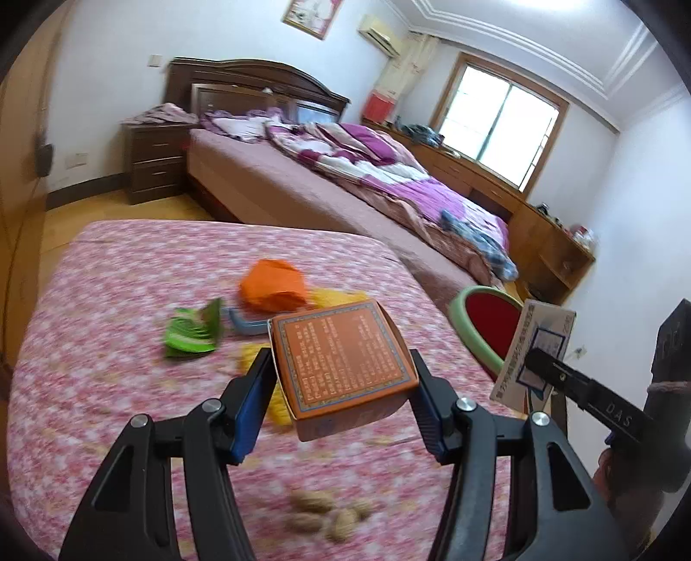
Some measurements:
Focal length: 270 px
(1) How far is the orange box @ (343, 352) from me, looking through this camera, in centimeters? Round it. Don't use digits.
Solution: ten centimetres
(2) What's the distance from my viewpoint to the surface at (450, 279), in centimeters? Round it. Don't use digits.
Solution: seventy-eight centimetres
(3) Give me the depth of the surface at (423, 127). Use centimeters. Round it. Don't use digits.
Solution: two hundred eighty centimetres
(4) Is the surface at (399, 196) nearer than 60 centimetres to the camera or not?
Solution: no
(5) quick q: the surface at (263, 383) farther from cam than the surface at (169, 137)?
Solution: no
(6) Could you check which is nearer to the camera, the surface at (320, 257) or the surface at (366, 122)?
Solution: the surface at (320, 257)
